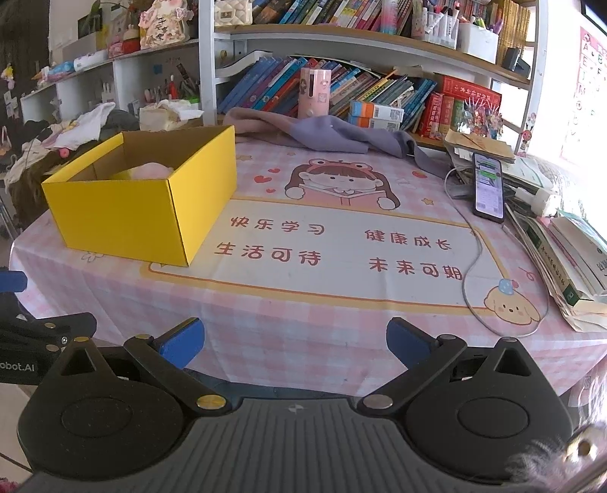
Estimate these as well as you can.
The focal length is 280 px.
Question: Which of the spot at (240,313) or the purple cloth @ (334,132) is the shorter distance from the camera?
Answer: The spot at (240,313).

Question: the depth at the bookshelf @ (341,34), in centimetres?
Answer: 57.5 cm.

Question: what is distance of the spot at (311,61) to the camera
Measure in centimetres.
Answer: 67.2 cm.

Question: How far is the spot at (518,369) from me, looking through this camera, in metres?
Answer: 0.060 m.

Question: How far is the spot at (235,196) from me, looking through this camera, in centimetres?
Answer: 47.0 cm.

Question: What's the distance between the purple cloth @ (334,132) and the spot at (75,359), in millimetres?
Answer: 678 mm.

